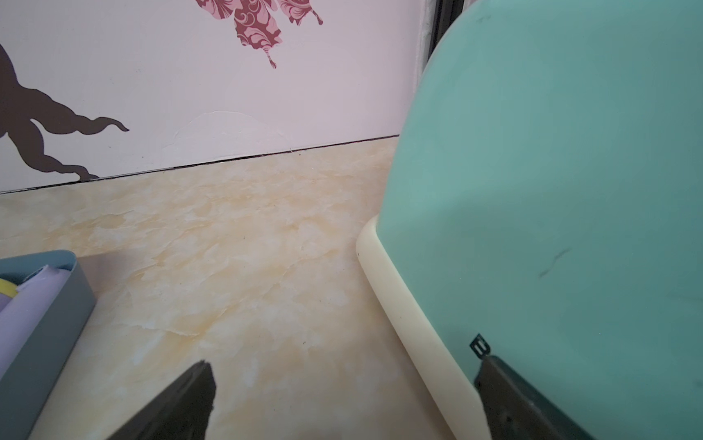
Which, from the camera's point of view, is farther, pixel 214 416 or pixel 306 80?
pixel 306 80

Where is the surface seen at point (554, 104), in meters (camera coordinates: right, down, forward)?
(0.069, -0.037, 0.095)

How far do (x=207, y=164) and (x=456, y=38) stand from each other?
390 mm

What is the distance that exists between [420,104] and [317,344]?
0.168 m

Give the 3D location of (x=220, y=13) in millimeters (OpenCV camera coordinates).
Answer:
(-176, -258, 367)

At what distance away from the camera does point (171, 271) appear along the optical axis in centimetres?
25.6

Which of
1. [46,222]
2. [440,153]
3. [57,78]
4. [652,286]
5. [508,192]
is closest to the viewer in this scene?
[652,286]

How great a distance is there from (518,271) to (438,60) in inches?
4.01

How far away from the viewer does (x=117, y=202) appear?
1.126ft

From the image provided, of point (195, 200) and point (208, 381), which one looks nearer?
point (208, 381)

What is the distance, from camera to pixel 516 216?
108 millimetres

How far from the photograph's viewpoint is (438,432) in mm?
167

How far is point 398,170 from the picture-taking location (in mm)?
176

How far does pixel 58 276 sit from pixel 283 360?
180 millimetres

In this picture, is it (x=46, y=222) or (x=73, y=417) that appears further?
(x=46, y=222)

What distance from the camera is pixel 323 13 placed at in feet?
1.338

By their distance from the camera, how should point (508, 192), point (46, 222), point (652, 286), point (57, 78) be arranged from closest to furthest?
1. point (652, 286)
2. point (508, 192)
3. point (46, 222)
4. point (57, 78)

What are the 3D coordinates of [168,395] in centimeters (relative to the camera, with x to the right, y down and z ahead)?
(-5.1, 4.6, 7.6)

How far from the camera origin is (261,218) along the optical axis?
0.315 m

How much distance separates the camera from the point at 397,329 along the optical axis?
0.183 meters

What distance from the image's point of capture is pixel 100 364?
0.191 metres

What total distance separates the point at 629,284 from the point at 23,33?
0.569m

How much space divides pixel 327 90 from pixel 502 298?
1.390ft
